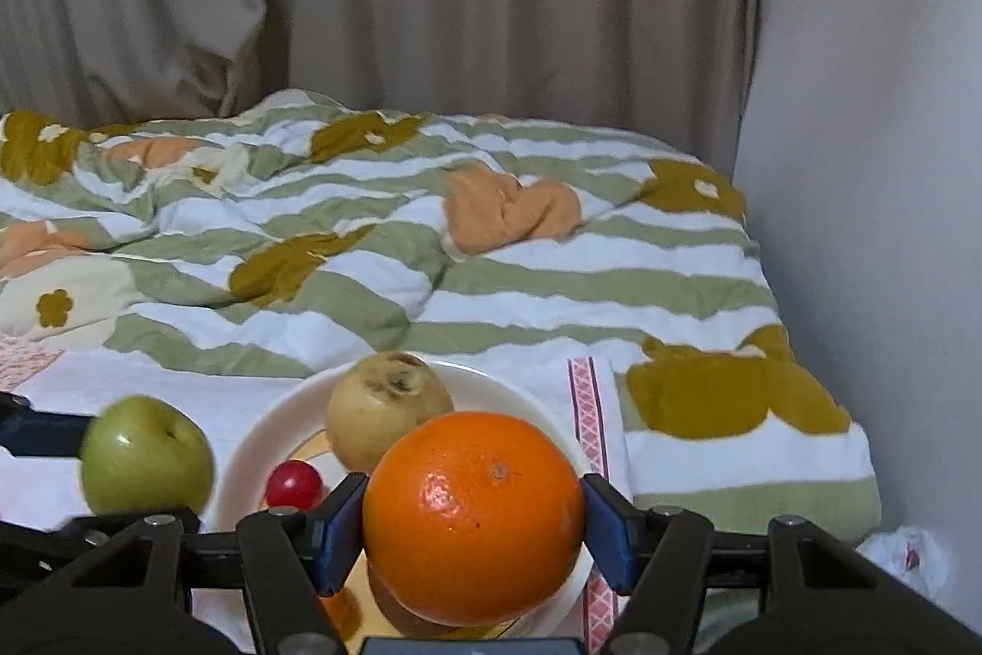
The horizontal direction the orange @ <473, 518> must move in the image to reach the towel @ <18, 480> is left.
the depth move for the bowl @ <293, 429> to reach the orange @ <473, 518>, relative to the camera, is closer
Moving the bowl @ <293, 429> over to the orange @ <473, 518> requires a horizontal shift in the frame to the right.
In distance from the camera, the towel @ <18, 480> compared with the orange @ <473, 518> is farther.
